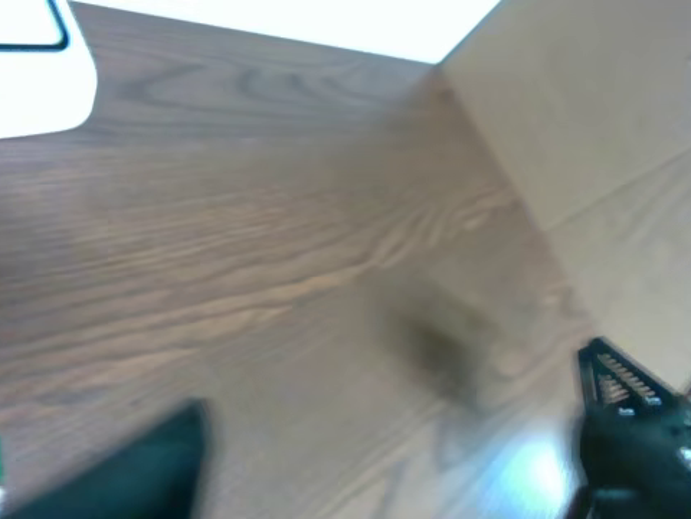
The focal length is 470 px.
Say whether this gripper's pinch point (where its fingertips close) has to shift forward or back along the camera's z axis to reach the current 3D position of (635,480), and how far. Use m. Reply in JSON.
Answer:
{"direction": "back", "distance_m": 0.028}

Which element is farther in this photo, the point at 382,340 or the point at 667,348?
the point at 667,348

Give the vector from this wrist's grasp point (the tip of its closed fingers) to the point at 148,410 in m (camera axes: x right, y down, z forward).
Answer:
(-0.144, 0.071, 0.243)

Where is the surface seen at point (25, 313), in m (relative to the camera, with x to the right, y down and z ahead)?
(-0.207, 0.035, 0.321)

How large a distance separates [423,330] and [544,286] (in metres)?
0.379

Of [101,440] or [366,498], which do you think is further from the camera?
[366,498]

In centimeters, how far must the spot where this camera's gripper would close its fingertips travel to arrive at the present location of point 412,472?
40.1

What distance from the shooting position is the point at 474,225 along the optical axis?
29.98 inches

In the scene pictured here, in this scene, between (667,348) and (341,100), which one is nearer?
(341,100)

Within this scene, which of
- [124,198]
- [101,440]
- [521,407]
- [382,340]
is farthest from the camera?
[521,407]

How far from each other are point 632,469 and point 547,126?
2.951ft

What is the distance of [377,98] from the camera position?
2.467 feet

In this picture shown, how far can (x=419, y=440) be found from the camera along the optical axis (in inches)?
18.75

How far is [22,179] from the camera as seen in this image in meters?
0.359

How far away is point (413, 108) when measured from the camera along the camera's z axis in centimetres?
82.0

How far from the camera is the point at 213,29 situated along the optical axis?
575mm

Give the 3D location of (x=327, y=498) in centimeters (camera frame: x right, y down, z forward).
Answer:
(-1.4, 19.7, 38.7)

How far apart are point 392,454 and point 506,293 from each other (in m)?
0.374

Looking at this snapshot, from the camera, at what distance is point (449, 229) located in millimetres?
706

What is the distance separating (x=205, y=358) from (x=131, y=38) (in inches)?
13.23

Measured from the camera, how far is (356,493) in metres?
0.404

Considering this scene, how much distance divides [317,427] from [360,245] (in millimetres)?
225

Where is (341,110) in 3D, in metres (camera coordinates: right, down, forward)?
(-0.004, -0.213, 0.672)

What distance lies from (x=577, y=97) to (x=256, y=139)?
603mm

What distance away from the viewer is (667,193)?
29.31 inches

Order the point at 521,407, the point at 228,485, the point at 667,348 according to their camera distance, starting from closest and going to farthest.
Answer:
the point at 228,485
the point at 521,407
the point at 667,348

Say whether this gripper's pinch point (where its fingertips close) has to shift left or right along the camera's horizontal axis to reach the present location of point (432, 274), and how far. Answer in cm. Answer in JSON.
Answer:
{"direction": "right", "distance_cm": 11.1}
